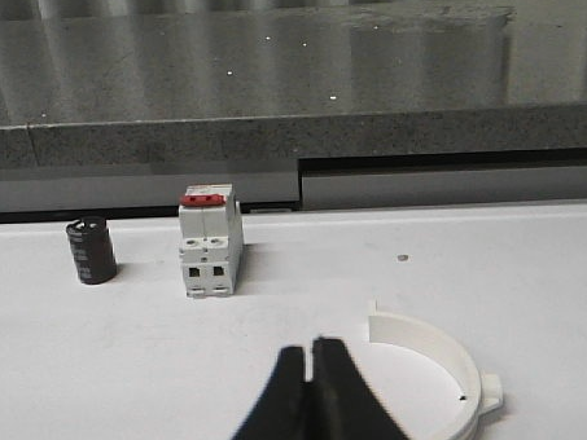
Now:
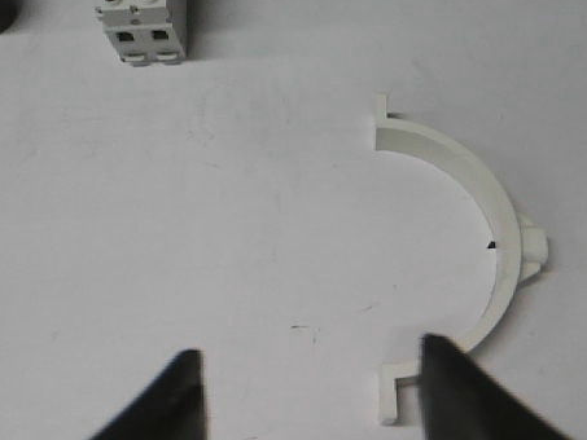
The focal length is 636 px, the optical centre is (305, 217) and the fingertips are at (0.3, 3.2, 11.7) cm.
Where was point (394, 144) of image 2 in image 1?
[383, 331]
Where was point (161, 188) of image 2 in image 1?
[204, 363]
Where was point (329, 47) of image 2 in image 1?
[337, 288]
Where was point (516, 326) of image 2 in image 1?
out of view
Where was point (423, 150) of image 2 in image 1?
[405, 335]
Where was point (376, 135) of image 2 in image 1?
[370, 329]
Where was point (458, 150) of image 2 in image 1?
[429, 329]
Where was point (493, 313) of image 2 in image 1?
[455, 426]
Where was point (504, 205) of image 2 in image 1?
[467, 362]
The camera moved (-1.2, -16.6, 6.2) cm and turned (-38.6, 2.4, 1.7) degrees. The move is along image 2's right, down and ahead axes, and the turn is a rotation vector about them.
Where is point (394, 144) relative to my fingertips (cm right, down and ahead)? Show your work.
Match in image 1: (383, 331)
Lens distortion: small
Without the rotation = (383, 331) rotated by (38.6, -2.4, -1.7) degrees = (359, -129)
Disparity in y = -129 - 144 = -273 px
Pixels from centre = -129 - 217 = -346 px
Depth = (focal length * move down - pixels from centre * move ahead) / disparity = (636 * (-16.6) - (-346) * 6.2) / (-273) = (-10557.6 - (-2145.2)) / (-273) = -8412.4 / (-273) = 30.8 cm
Right of the camera = (x - centre x) * depth / focal length = (394 - 305) * 30.8 / 636 = 4.3 cm
Down from the camera = (y - centre y) * depth / focal length = (144 - 217) * 30.8 / 636 = -3.5 cm
From the fingertips = (right, down, depth) - fingertips = (4.3, -3.5, 30.8) - (0.3, 3.2, 11.7) = (4.0, -6.7, 19.1) cm
If I closed now, would that point be between the fingertips? no
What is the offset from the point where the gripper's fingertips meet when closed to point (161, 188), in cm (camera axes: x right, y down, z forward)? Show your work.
Match in image 1: (204, 363)
Lens distortion: small
Without the rotation = (204, 363) rotated by (38.6, -2.4, -1.7) degrees = (164, -85)
Disparity in y = -85 - 188 = -273 px
Pixels from centre = -85 - 217 = -302 px
Depth = (focal length * move down - pixels from centre * move ahead) / disparity = (636 * (-16.6) - (-302) * 6.2) / (-273) = (-10557.6 - (-1872.4)) / (-273) = -8685.2 / (-273) = 31.8 cm
Right of the camera = (x - centre x) * depth / focal length = (161 - 305) * 31.8 / 636 = -7.2 cm
Down from the camera = (y - centre y) * depth / focal length = (188 - 217) * 31.8 / 636 = -1.5 cm
From the fingertips = (right, down, depth) - fingertips = (-7.2, -1.5, 31.8) - (0.3, 3.2, 11.7) = (-7.5, -4.7, 20.1) cm
If I closed now, would that point be between the fingertips? no
